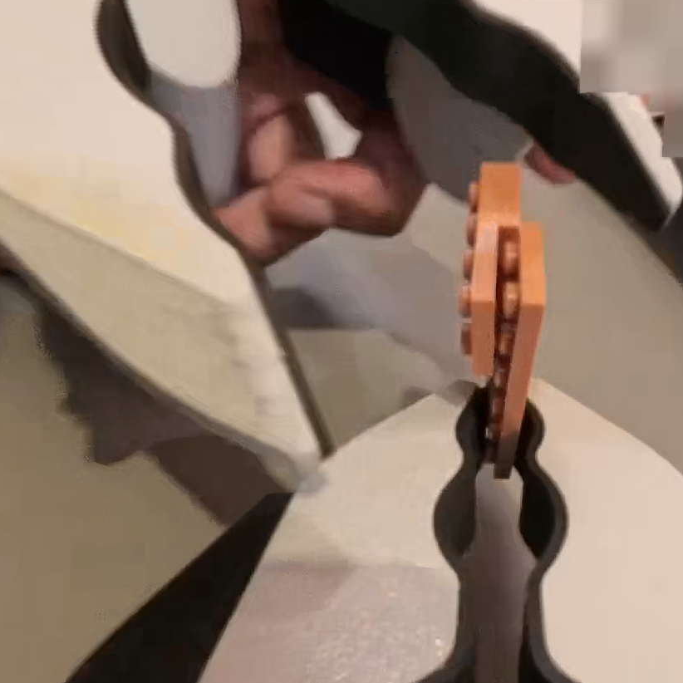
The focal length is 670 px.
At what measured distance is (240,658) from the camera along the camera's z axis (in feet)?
0.237

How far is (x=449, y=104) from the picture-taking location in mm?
139

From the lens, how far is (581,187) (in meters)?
0.246

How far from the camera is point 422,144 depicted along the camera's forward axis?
15.3 centimetres

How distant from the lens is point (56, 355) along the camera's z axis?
0.224m

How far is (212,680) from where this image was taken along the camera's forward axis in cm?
7.1

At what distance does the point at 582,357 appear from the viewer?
201 millimetres

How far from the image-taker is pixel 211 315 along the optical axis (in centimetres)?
8.2

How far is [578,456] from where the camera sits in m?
0.097
